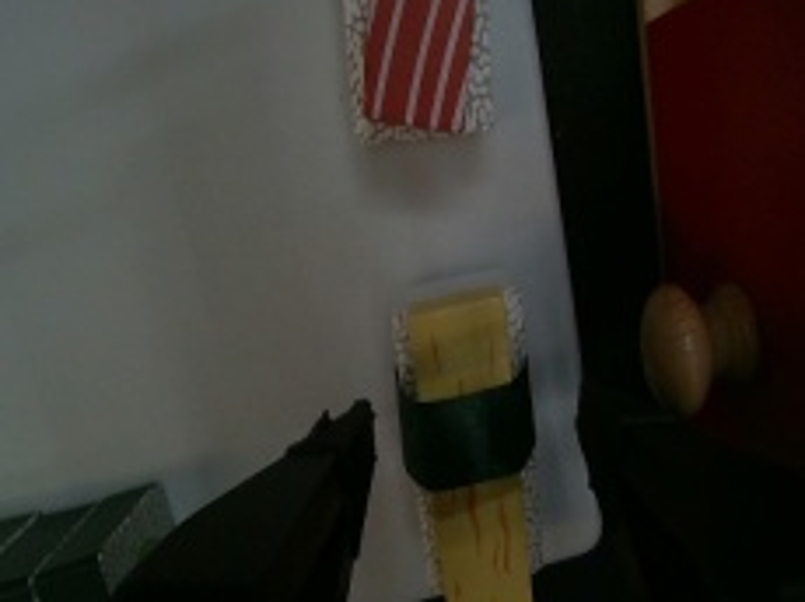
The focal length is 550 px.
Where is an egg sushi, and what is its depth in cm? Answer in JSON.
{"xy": [470, 456], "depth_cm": 14.7}
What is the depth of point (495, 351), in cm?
14.5
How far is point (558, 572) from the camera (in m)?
0.197
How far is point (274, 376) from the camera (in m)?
0.177
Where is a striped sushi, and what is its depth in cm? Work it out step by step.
Location: (428, 12)
Endpoints: (348, 24), (481, 18)
Apparent size = sqrt((481 - 348)^2 + (24 - 18)^2) = 133 px
Actual size ≈ 3.3 cm
Distance = focal length * actual size / apparent size = 550 * 3.3 / 133 = 13.6 cm
